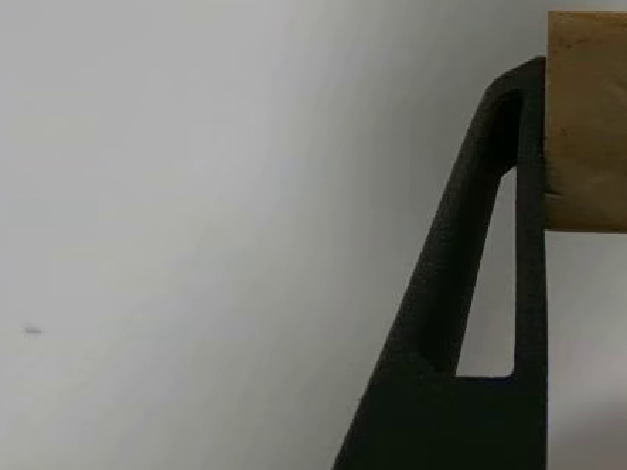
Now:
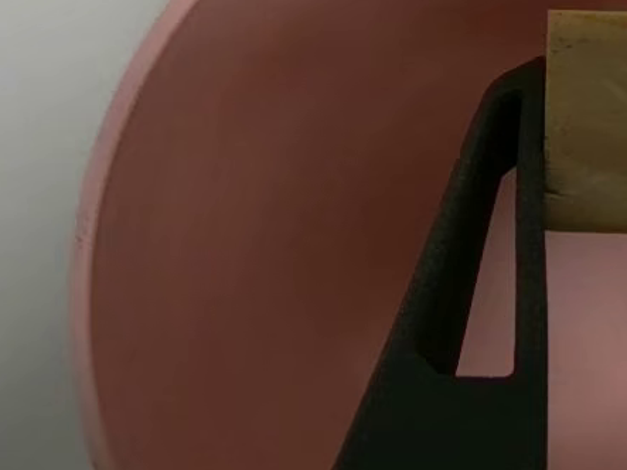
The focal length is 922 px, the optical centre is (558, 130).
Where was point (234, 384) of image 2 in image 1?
out of view
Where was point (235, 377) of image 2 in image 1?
out of view
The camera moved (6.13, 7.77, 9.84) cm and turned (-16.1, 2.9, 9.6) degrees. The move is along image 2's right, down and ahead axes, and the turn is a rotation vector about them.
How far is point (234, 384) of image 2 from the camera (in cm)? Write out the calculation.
Same point in image 1: out of view, so can't triangulate
Depth by eye ≈ 16.2 cm
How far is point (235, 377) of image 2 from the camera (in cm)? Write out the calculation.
Same point in image 1: out of view, so can't triangulate
Depth by eye ≈ 16.3 cm
